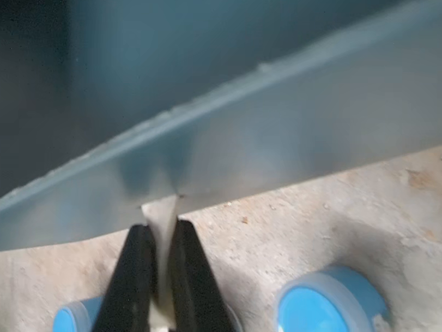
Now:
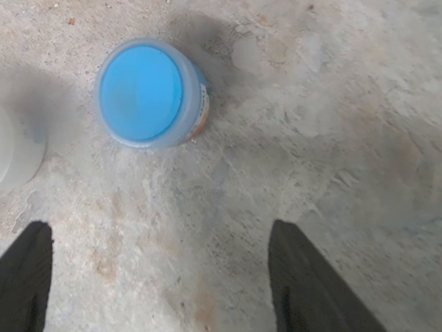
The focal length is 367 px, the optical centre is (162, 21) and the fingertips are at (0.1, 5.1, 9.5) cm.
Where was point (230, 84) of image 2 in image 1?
[410, 304]
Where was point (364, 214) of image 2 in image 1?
out of view
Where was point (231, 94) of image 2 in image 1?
[414, 316]
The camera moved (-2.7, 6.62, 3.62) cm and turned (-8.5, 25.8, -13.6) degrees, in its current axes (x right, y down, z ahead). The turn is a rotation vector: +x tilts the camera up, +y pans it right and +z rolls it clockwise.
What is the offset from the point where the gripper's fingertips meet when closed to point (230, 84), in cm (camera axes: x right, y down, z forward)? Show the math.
In image 1: (410, 304)
Lens distortion: small, but non-square pixels can throw off triangulation
Depth ≈ 14.1 cm
Right of the camera = (x − centre x) × depth / focal length = (230 − 162) × 14.1 / 367 = 2.6 cm
Down from the camera = (y − centre y) × depth / focal length = (84 − 21) × 14.1 / 367 = 2.4 cm
From the fingertips = (right, down, depth) − fingertips = (2.6, 2.4, 14.1) − (0.1, 5.1, 9.5) = (2.5, -2.7, 4.6) cm
Between the fingers? no
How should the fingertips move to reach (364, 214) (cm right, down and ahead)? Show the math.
In image 1: out of view, so can't triangulate
Depth ≈ 11.9 cm
Right of the camera ≈ 6.6 cm
Down from the camera ≈ 5.8 cm
From the fingertips = (right, down, depth) − fingertips = (6.6, 5.8, 11.9) − (0.1, 5.1, 9.5) = (6.5, 0.7, 2.4) cm
Between the fingers? no
